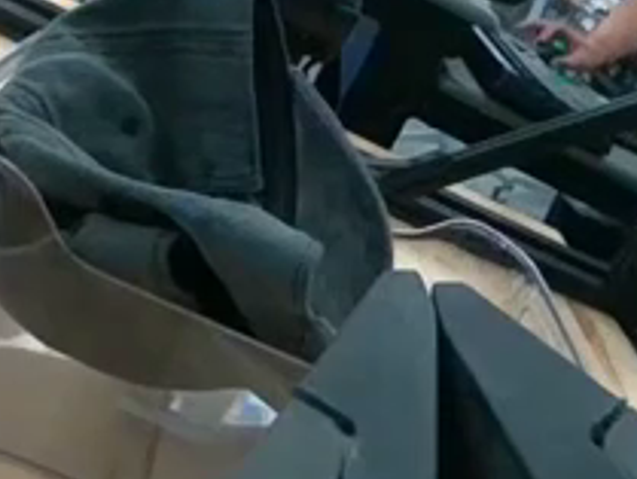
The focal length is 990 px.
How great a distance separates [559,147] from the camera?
79.0cm

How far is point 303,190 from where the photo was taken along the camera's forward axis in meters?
0.406

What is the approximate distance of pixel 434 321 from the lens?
0.093 meters

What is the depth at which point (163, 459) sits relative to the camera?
35.5 cm

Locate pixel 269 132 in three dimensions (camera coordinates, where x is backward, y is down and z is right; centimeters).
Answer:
(-40.6, -4.4, -2.0)

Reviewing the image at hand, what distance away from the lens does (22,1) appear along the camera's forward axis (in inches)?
30.63

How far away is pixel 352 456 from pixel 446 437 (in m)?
0.024

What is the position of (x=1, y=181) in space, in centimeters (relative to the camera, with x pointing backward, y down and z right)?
(-32.7, -2.0, -10.4)

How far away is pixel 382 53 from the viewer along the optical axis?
105.6 cm

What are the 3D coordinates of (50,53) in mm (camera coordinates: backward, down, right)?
(-395, -75, -107)

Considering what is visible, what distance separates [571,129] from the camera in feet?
2.573

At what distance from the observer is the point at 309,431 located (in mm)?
72

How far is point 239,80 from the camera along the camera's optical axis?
0.407m
